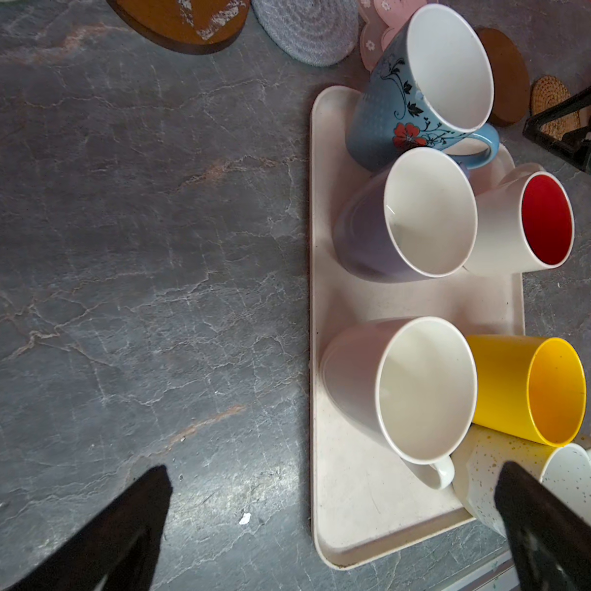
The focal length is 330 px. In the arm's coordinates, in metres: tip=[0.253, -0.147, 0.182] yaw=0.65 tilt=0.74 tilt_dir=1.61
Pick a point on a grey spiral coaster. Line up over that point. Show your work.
Grey spiral coaster: at (312, 27)
Spot straight below the gripper: (226, 391)
Offset right in the image ≈ 0.062 m
Offset up in the image ≈ 0.292 m
Image right, in the arm's axes = (cos(yaw), sin(yaw)) = (cos(0.65), sin(0.65)) = (0.796, 0.605)
Image up, in the arm's axes = (-sin(yaw), cos(yaw)) = (-0.605, 0.796)
Move = offset right × image right + offset up × image up = 0.062 × (0.796, 0.605) + 0.292 × (-0.605, 0.796) = (-0.127, 0.270) m
Target = tip + move = (0.253, -0.147) + (-0.127, 0.270) = (0.126, 0.123) m
Distance to move = √((-0.127)² + 0.270²) = 0.298 m
Lined up before moving (within 0.02 m)? 0.298 ≥ 0.02, so no
